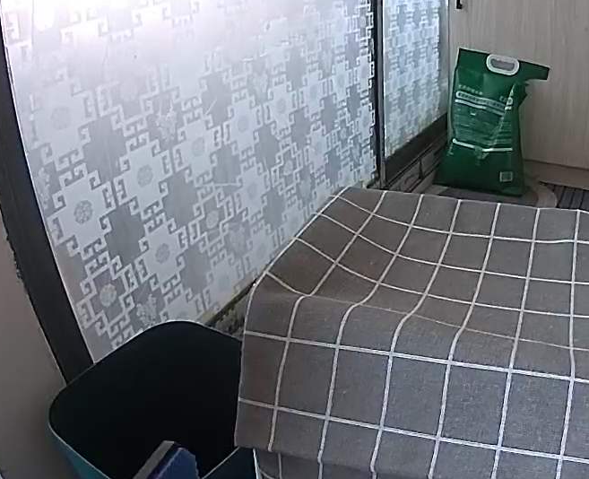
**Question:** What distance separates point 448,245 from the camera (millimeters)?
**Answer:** 403 mm.

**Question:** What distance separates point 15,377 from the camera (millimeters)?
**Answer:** 534 mm.

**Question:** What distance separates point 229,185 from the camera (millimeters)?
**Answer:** 884 mm.

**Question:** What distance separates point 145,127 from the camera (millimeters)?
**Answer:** 706 mm.

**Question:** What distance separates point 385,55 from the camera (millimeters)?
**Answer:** 1339 mm.

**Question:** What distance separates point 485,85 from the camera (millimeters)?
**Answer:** 1496 mm.

